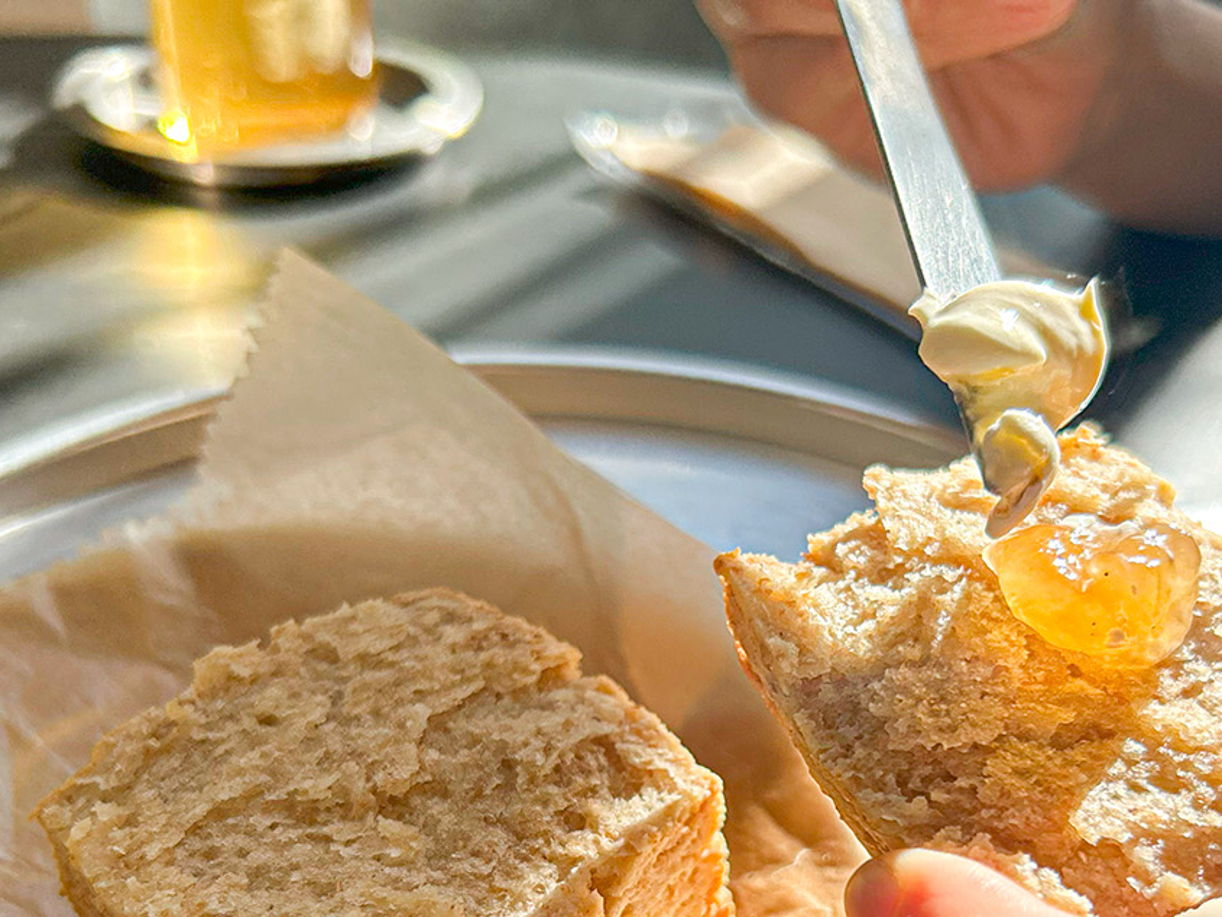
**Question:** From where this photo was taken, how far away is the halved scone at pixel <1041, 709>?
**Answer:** 189 mm

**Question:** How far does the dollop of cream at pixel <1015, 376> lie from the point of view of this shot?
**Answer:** 187 mm

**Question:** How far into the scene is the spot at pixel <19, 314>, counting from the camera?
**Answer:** 371 mm

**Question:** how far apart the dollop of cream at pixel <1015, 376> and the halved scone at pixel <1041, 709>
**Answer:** 33 mm

